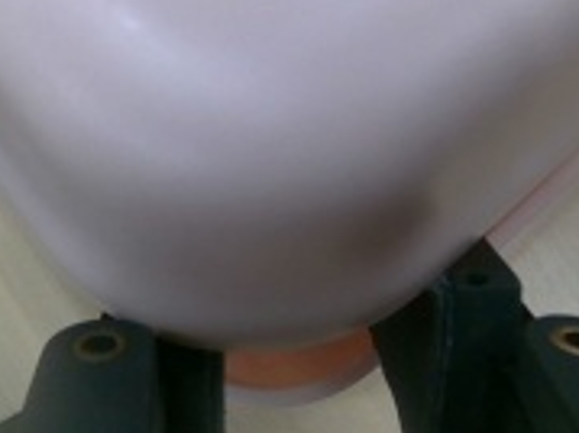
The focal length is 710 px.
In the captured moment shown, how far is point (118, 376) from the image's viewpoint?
7.0cm

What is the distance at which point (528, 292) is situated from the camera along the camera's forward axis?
234mm

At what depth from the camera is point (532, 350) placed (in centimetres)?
7.6

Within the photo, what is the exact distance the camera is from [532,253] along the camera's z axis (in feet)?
0.775

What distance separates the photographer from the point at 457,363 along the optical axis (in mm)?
82

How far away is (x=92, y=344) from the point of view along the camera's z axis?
7.6cm

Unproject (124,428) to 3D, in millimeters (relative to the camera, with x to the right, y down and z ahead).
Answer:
(-15, 19, 62)

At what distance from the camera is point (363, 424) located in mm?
230

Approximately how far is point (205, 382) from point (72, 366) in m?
0.017

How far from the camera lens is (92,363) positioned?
0.234 feet

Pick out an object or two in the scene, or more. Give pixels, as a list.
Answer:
- lid [247, 11]

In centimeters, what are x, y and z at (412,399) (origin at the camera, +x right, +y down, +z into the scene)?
(1.5, 2.2, 8.9)
